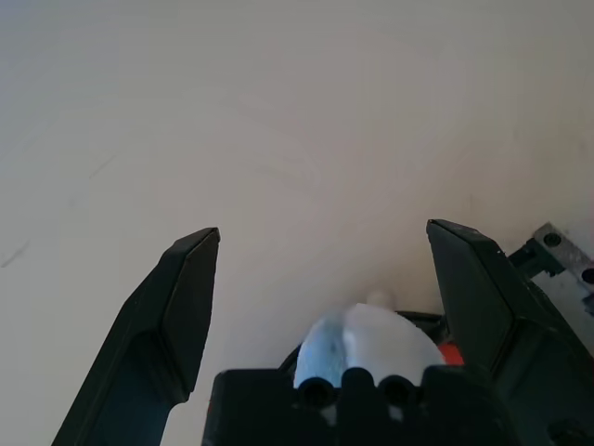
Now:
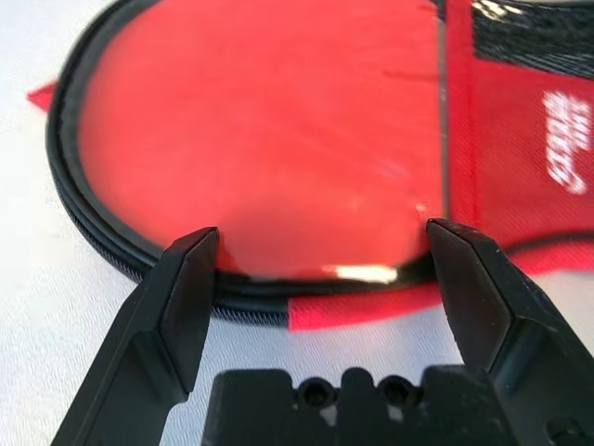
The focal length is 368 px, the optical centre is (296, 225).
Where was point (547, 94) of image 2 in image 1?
out of view
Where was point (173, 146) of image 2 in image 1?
out of view
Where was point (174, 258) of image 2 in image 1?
on the gripper
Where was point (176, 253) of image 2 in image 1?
on the gripper
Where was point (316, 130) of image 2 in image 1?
out of view
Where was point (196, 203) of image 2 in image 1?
out of view
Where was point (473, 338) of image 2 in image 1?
on the gripper
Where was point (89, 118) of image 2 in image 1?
out of view
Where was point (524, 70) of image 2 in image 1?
out of view
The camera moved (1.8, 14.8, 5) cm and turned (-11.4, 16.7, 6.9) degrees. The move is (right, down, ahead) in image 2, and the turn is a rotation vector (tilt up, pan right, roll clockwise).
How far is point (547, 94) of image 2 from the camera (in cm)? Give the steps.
In image 1: out of view, so can't triangulate
Estimated depth ≈ 14.2 cm
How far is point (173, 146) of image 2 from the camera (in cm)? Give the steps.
In image 1: out of view, so can't triangulate
Estimated depth ≈ 14.4 cm
